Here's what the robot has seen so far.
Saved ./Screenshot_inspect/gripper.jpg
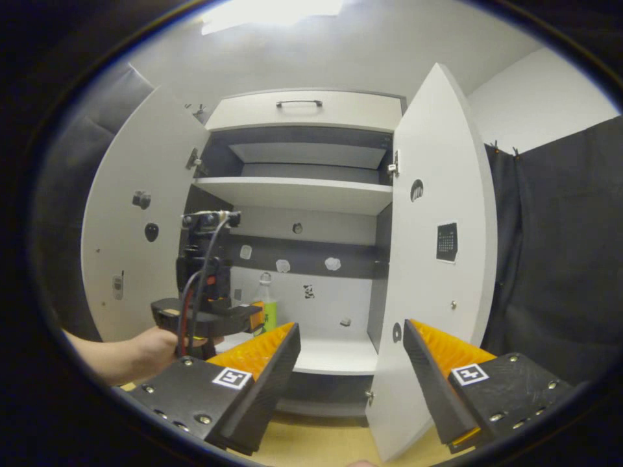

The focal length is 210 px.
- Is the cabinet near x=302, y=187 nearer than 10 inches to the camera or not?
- no
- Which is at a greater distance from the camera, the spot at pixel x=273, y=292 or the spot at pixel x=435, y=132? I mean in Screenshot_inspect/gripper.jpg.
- the spot at pixel x=273, y=292
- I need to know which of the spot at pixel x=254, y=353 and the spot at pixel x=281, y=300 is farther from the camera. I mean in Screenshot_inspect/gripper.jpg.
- the spot at pixel x=281, y=300
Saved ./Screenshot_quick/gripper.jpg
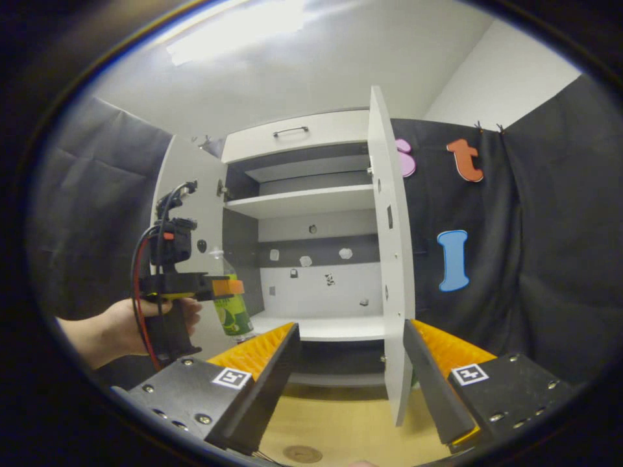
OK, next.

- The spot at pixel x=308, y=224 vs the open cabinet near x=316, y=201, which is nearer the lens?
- the open cabinet near x=316, y=201
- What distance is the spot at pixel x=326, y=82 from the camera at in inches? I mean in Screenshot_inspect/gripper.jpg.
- 54 inches
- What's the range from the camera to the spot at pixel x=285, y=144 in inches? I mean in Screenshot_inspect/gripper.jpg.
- 21 inches
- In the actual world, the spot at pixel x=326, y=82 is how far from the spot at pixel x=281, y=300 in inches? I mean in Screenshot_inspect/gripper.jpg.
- 75 inches
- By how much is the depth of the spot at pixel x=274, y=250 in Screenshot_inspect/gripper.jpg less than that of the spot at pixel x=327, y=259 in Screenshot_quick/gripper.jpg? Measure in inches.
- 5 inches
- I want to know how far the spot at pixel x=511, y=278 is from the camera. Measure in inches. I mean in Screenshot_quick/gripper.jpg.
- 26 inches
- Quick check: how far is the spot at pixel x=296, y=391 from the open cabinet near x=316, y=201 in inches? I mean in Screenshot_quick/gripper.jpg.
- 31 inches
